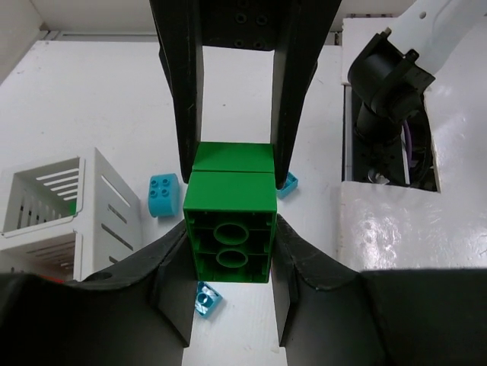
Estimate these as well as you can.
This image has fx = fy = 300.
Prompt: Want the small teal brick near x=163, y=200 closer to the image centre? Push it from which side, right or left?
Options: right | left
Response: left

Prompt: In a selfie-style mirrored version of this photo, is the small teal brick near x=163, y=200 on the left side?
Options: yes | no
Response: no

